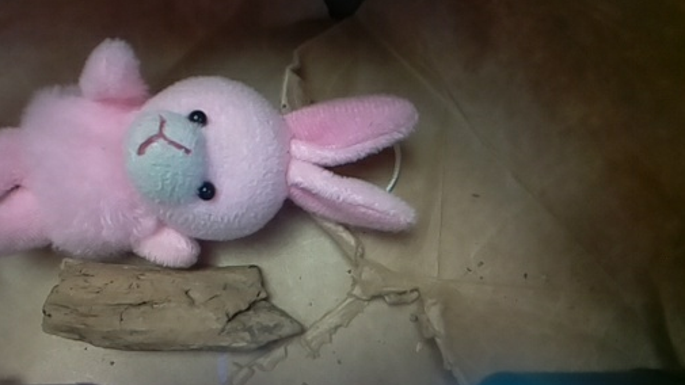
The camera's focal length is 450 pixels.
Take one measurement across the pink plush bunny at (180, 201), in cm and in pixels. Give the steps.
Physical size ≈ 4.4 cm
Opposite edges: (177, 266), (188, 81)
Apparent size = √((188 - 177)² + (266 - 81)²) = 185 px
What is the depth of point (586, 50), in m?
0.10
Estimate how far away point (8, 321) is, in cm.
12.3
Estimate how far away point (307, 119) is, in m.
0.10
